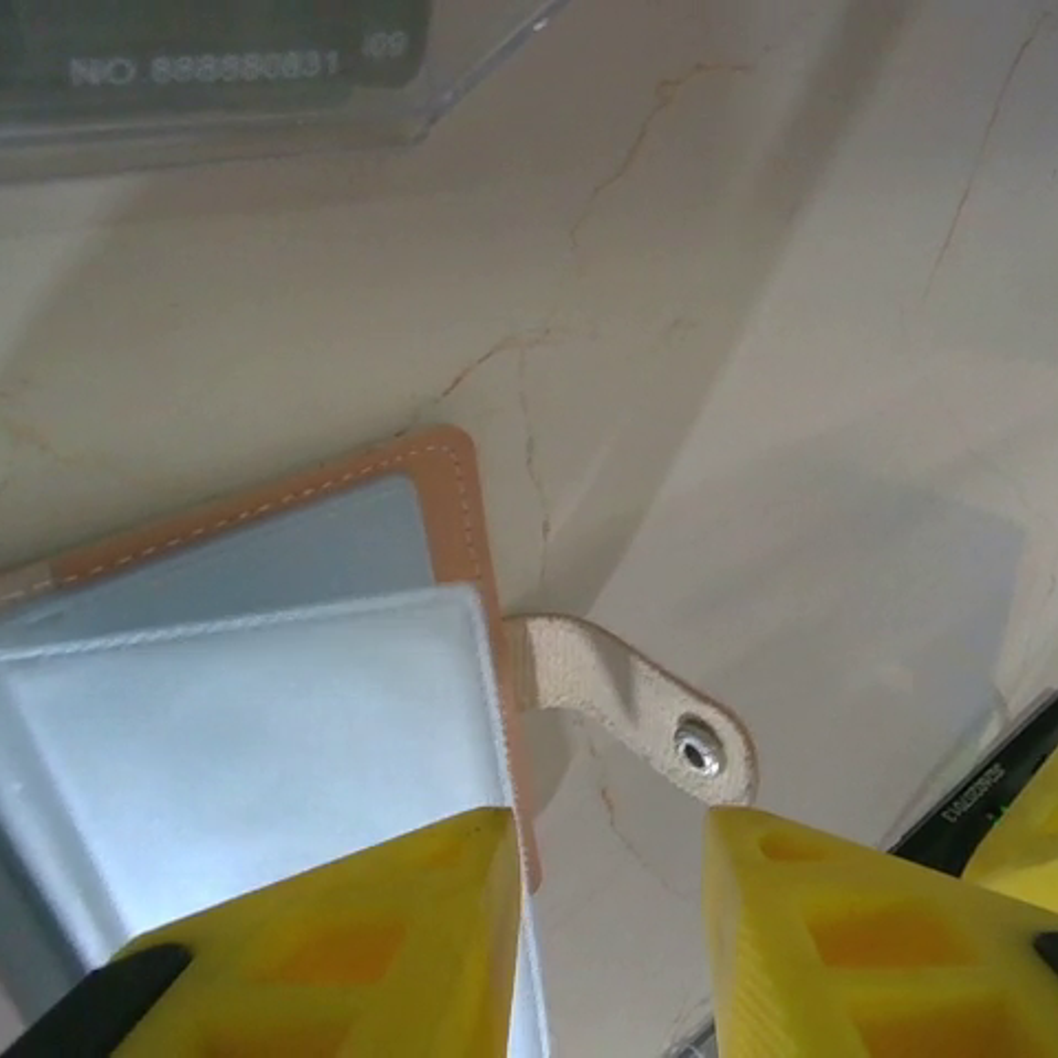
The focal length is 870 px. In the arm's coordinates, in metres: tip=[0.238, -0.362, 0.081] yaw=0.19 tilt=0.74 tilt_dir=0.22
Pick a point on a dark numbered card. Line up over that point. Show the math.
Dark numbered card: at (155, 56)
Going straight down, the gripper lands at: (371, 657)
Error right in the picture ≈ -0.014 m
Error up in the picture ≈ 0.079 m
Picture right, in the arm's axes = (cos(yaw), sin(yaw)) = (cos(0.19), sin(0.19)) = (0.982, 0.189)
Picture up, in the arm's axes = (-sin(yaw), cos(yaw)) = (-0.189, 0.982)
Move = error right · picture right + error up · picture up = -0.014 · (0.982, 0.189) + 0.079 · (-0.189, 0.982) = (-0.029, 0.075) m
Goal = tip + move = (0.238, -0.362) + (-0.029, 0.075) = (0.209, -0.287) m
Distance to move = √((-0.029)² + 0.075²) = 0.080 m
Lined up before moving (within 0.02 m)? 0.080 ≥ 0.02, so no
